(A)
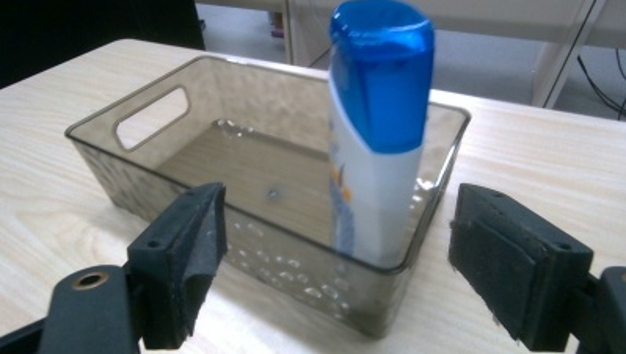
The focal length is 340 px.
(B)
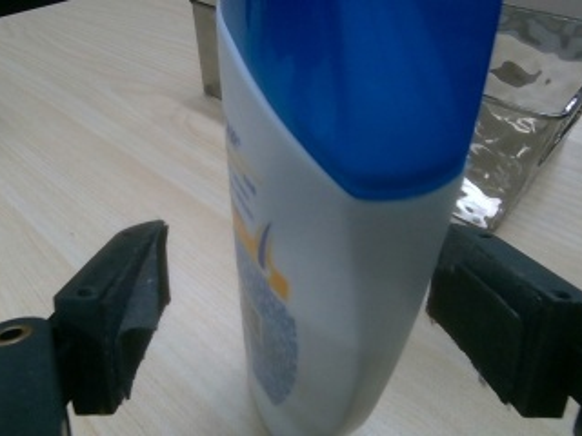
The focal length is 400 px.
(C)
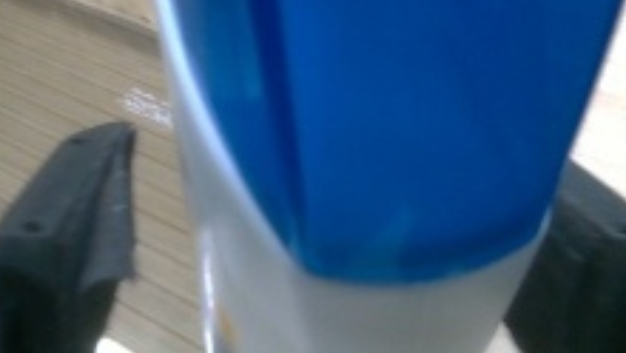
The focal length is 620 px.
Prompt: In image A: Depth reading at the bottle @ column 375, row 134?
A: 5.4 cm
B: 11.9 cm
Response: B: 11.9 cm

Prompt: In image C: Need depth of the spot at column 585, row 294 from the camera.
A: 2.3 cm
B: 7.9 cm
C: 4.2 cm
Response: B: 7.9 cm

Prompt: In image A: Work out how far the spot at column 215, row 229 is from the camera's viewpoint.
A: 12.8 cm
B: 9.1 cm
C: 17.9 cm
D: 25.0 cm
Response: B: 9.1 cm

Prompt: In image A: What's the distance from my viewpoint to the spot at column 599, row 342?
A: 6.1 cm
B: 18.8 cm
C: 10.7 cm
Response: A: 6.1 cm

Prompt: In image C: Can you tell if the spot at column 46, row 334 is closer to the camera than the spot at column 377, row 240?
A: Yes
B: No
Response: B: No

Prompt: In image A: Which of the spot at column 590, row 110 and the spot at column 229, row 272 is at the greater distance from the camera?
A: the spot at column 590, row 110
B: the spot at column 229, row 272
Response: A: the spot at column 590, row 110

